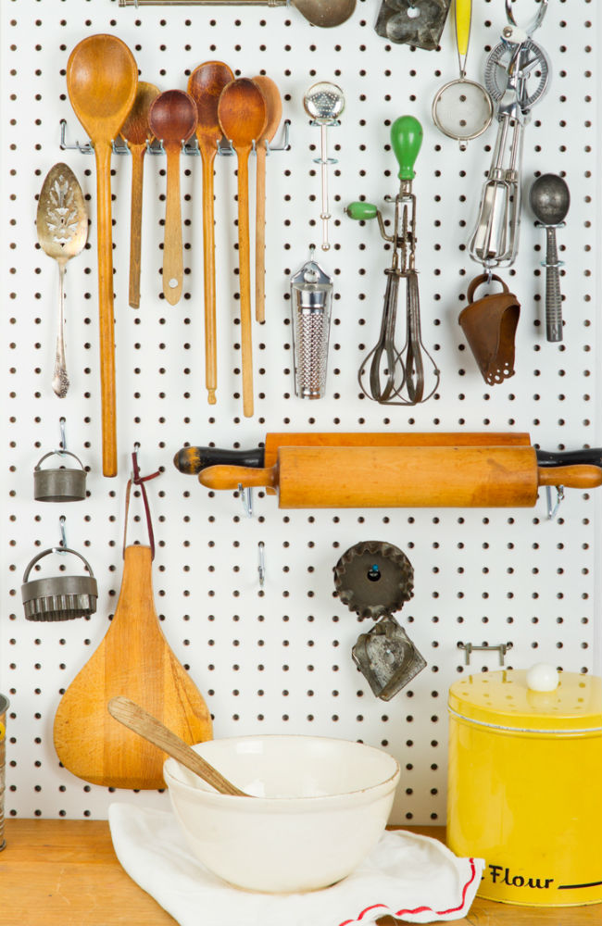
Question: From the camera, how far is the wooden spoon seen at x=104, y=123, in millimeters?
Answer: 1364 mm

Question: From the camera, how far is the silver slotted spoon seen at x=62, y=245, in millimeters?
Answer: 1392 mm

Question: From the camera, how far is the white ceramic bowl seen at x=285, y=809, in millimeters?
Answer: 1177 mm

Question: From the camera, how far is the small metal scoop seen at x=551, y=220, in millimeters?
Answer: 1381 mm

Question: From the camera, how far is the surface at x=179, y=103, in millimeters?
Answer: 1349 mm

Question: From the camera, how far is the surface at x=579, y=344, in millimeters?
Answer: 1413 mm

